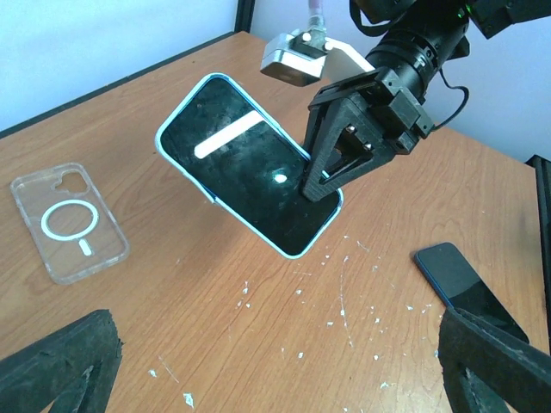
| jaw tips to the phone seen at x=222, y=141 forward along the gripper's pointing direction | 16.9 centimeters |
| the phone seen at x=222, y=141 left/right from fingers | 3.9 centimeters left |
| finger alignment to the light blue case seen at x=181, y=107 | 6.6 centimeters left; 3.7 centimeters up |
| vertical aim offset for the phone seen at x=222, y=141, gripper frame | 1.3 centimeters up |
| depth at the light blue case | 23.1 centimeters |
